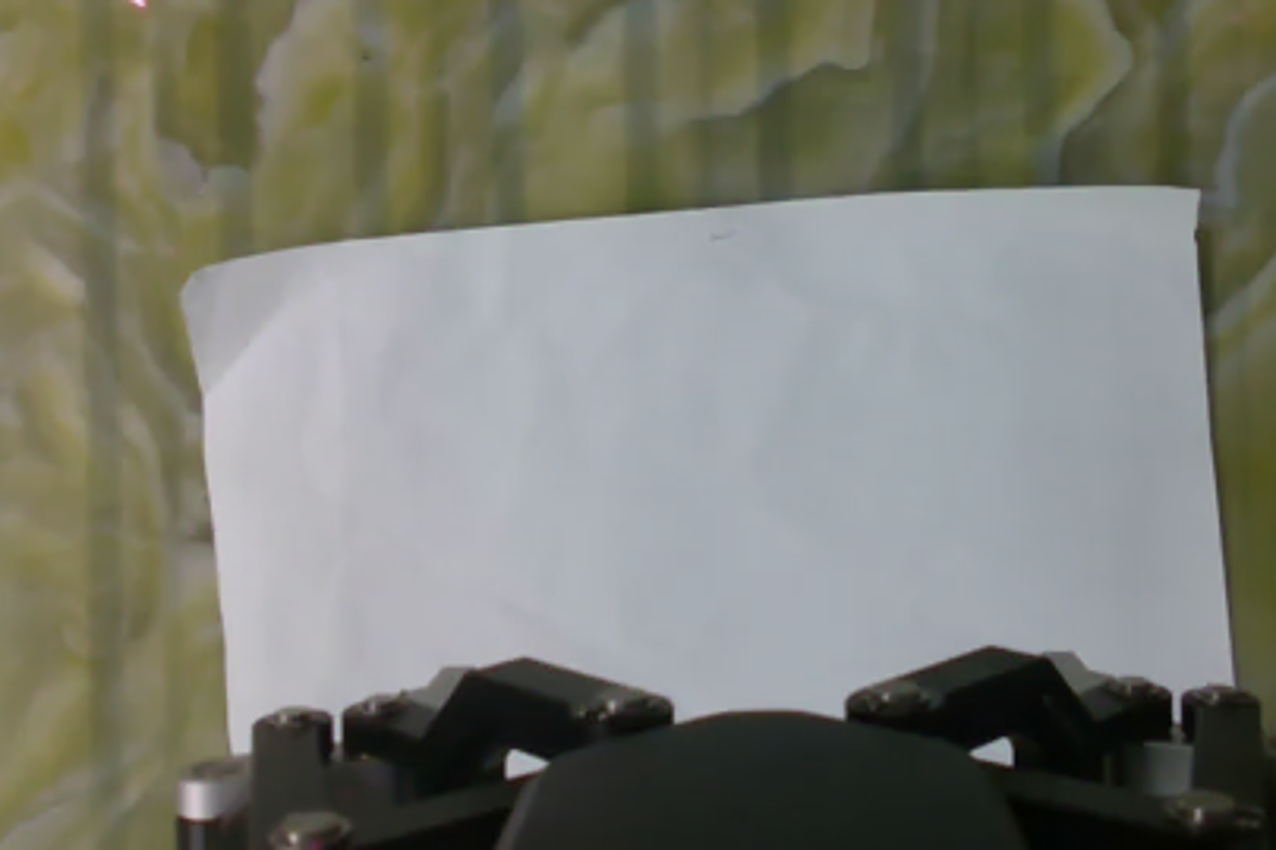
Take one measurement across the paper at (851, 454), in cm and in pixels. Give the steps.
Actual span ~ 29.5 cm
Endpoints: (212, 505), (1204, 426)
Span in the image = sqrt((1204 - 212)**2 + (505 - 426)**2) = 995 px
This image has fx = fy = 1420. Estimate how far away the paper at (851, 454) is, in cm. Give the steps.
Distance = focal length * actual span / span in the image = 1420 * 29.5 / 995 = 42.1 cm
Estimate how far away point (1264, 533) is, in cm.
42.9
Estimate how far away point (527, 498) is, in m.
0.42
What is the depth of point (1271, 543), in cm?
42.9
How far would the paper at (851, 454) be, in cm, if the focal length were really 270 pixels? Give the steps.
Distance = focal length * actual span / span in the image = 270 * 29.5 / 995 = 8.0 cm
